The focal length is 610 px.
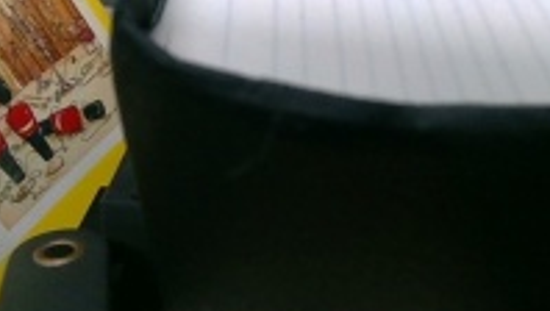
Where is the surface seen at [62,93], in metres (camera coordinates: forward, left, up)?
(0.242, 0.087, 0.026)

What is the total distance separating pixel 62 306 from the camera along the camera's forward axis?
65 millimetres

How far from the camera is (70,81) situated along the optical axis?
0.24 m

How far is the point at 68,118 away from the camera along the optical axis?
0.24 m

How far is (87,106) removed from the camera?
9.84 inches

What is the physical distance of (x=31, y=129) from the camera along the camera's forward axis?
0.758 feet

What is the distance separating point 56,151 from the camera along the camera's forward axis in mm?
240

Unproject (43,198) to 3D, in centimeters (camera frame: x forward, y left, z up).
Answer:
(23.5, 9.1, -1.7)

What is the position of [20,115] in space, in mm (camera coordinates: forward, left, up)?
(227, 98, 16)

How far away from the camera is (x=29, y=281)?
6.9cm

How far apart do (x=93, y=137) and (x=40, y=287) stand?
192 millimetres

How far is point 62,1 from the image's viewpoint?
24.1 centimetres

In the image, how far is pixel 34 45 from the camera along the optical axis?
23.2 cm
